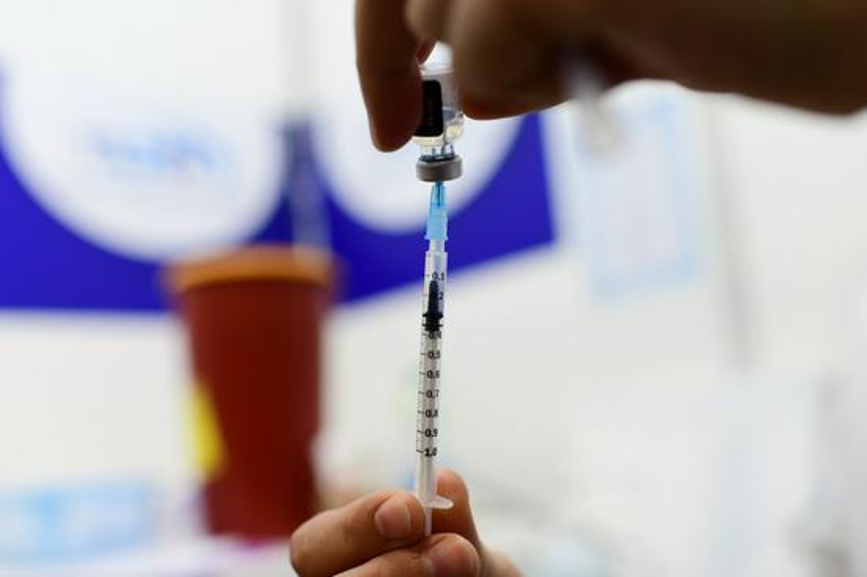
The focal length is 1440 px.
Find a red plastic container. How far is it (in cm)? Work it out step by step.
Location: (257, 382)
Edge pixels: (254, 249), (257, 536)
Span in pixels = sqrt((257 - 254)^2 + (536 - 249)^2) = 287 px
True span: about 19.8 cm
Distance = focal length * true span / span in pixels = 1440 * 19.8 / 287 = 99.3 cm
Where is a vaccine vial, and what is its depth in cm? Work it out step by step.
Location: (439, 125)
Edge pixels: (439, 65), (439, 180)
Span in pixels = 180 - 65 = 115 px
True span: about 3.5 cm
Distance = focal length * true span / span in pixels = 1440 * 3.5 / 115 = 43.8 cm
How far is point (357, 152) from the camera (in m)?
1.39
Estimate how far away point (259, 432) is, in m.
0.98
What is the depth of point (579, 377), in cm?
101.0
